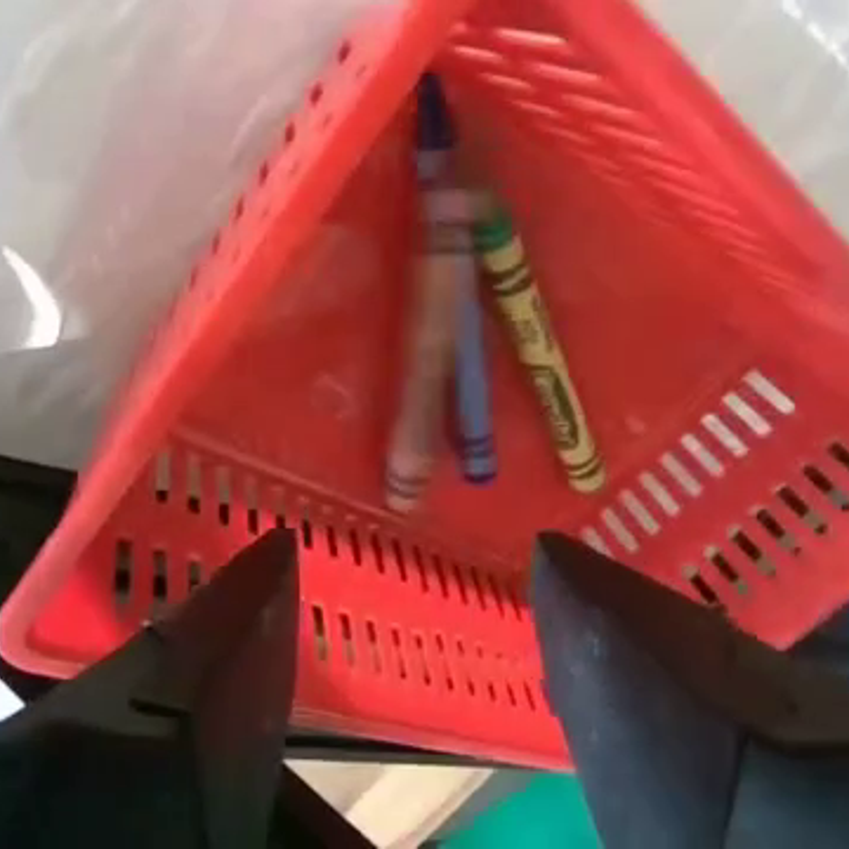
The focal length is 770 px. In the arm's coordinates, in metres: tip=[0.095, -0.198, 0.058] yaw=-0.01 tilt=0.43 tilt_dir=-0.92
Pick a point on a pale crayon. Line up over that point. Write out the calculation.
Pale crayon: pixel (418, 354)
Spot straight below the gripper: (307, 322)
Gap right in the picture ≈ 0.023 m
Gap up in the picture ≈ -0.008 m
Picture right, in the arm's axes = (cos(yaw), sin(yaw)) = (cos(-0.01), sin(-0.01)) = (1.000, -0.010)
Picture up, in the arm's axes = (-sin(yaw), cos(yaw)) = (0.010, 1.000)
Move = gap right · picture right + gap up · picture up = 0.023 · (1.000, -0.010) + (-0.008) · (0.010, 1.000) = (0.023, -0.008) m
New position = tip + move = (0.095, -0.198) + (0.023, -0.008) = (0.118, -0.206) m
Distance to move = √(0.023² + (-0.008)²) = 0.024 m
Lined up already (within 0.02 m)? 0.024 ≥ 0.02, so no
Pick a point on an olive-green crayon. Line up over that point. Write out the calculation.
Olive-green crayon: pixel (536, 366)
Spot straight below the gripper: (307, 322)
Gap right in the picture ≈ 0.052 m
Gap up in the picture ≈ -0.015 m
Picture right, in the arm's axes = (cos(yaw), sin(yaw)) = (cos(-0.01), sin(-0.01)) = (1.000, -0.010)
Picture up, in the arm's axes = (-sin(yaw), cos(yaw)) = (0.010, 1.000)
Move = gap right · picture right + gap up · picture up = 0.052 · (1.000, -0.010) + (-0.015) · (0.010, 1.000) = (0.052, -0.016) m
New position = tip + move = (0.095, -0.198) + (0.052, -0.016) = (0.147, -0.214) m
Distance to move = √(0.052² + (-0.016)²) = 0.054 m
Lined up already (within 0.02 m)? 0.054 ≥ 0.02, so no
